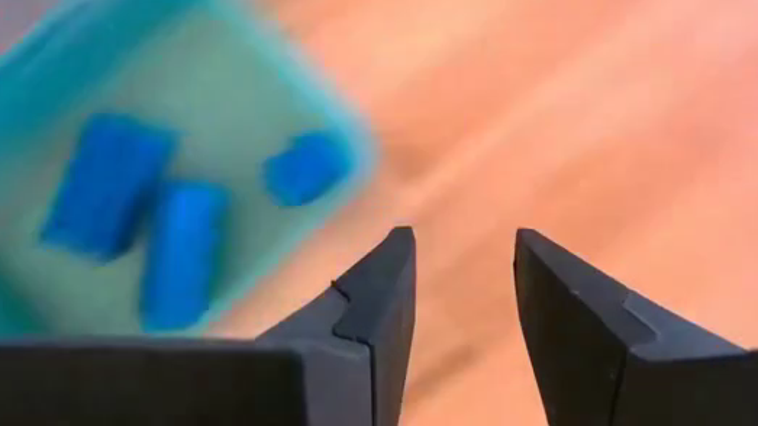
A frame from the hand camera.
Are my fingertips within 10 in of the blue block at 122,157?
yes
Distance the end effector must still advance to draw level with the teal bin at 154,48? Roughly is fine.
15 cm
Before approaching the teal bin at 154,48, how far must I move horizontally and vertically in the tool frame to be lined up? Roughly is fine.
left by 15 cm / up by 3 cm
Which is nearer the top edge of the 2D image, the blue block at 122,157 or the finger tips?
the blue block at 122,157
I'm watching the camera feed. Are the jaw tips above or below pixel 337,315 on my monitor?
above
